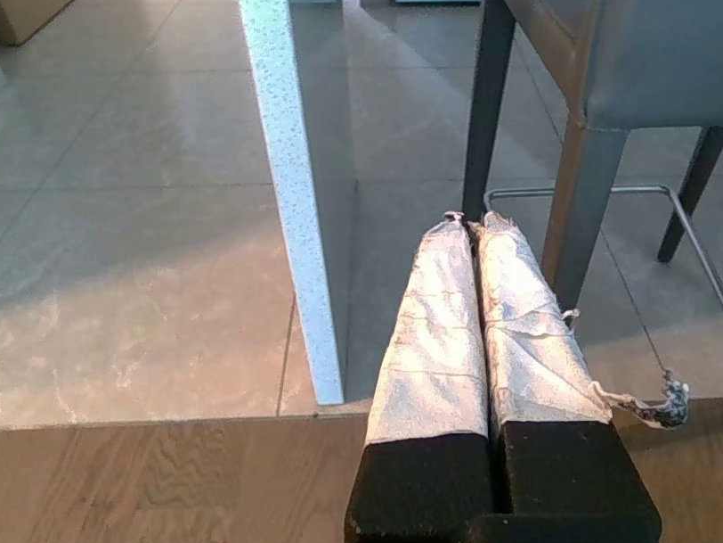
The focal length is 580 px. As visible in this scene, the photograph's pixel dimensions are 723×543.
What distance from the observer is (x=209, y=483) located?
818 millimetres

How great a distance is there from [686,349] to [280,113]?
0.781 metres

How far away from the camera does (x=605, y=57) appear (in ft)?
1.302

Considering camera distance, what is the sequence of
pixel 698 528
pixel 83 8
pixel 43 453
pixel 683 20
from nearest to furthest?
pixel 683 20
pixel 698 528
pixel 43 453
pixel 83 8

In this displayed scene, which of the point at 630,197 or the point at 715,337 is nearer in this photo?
the point at 715,337

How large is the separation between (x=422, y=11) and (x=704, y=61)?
1.933 meters

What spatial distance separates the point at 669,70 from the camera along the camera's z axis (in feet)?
1.278

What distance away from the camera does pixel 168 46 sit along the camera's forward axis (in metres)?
1.958

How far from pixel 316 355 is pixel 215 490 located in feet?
0.753

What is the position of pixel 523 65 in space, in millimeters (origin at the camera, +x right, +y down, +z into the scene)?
(509, -641, 1740)

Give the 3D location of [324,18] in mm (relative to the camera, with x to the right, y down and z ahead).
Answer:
(-44, -321, 734)

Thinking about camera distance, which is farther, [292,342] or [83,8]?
[83,8]

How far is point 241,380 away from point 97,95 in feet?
3.826

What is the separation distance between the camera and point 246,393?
0.917 metres

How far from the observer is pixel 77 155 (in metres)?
1.467

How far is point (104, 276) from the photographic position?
3.721 feet

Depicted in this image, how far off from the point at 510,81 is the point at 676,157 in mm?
543

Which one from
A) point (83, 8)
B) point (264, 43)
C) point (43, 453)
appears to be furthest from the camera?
point (83, 8)

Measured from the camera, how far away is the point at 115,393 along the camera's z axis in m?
0.936

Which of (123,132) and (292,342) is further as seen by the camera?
(123,132)

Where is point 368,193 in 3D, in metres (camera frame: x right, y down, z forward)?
(0.020, -0.175, 1.300)

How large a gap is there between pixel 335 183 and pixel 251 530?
1.582 ft

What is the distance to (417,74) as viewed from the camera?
1.738 metres
